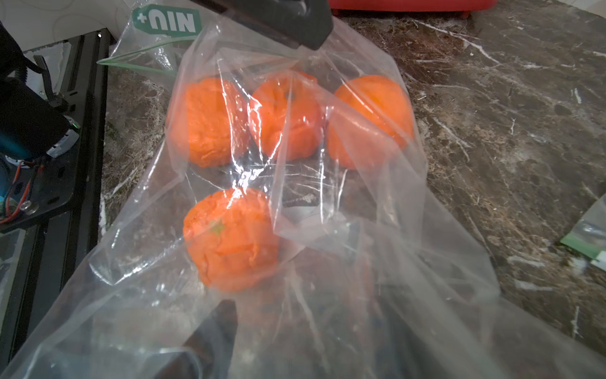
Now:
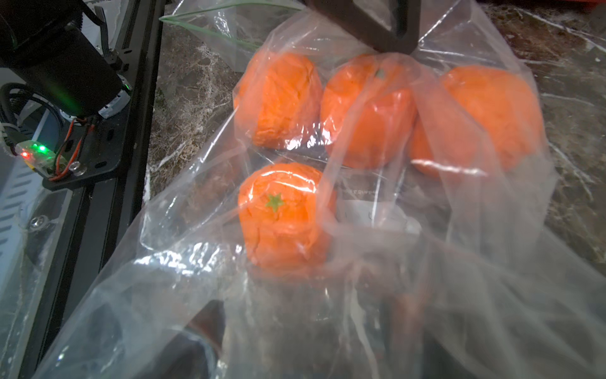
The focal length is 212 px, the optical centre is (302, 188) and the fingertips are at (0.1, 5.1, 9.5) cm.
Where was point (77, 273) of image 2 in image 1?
[37, 302]
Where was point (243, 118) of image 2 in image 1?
[176, 150]
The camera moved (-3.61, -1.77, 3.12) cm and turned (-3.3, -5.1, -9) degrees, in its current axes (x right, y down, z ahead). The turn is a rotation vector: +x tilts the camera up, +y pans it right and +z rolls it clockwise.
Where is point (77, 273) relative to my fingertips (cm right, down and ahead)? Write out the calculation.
Same point in image 1: (37, 302)
Lens distortion: small
With the camera's turn undone = (37, 302) rotated by (3.3, 5.1, 9) degrees = (74, 241)
Shift in y = 241 - 273 = -32 px
Pixels from centre = 241 - 188 = 53 px
Depth = (focal length * move down - pixels from centre * move ahead) / shift = (212 * (-1.77) - 53 * 3.12) / (-32) = (-375.24 - 165.36) / (-32) = -540.6 / (-32) = 16.9 cm
Right of the camera: about -17.9 cm
Down from the camera: about 6.4 cm
From the fingertips = (right, down, depth) - fingertips = (-17.9, 6.4, 16.9) - (0.1, 5.1, 9.5) = (-18.0, 1.3, 7.4) cm
Is that point where the fingertips would close? no
